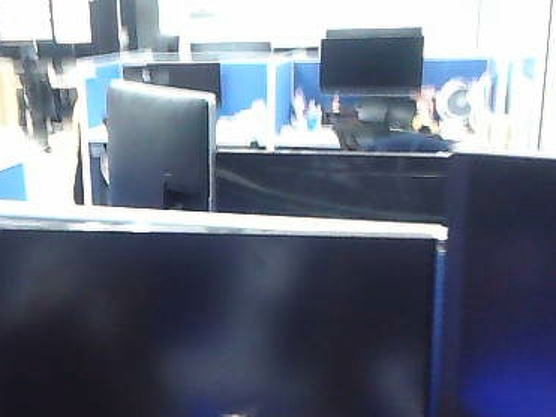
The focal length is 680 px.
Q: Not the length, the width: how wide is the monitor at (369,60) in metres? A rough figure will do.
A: 0.3
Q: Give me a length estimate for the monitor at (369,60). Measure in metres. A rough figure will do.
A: 0.5
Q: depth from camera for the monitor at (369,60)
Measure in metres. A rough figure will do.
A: 3.6
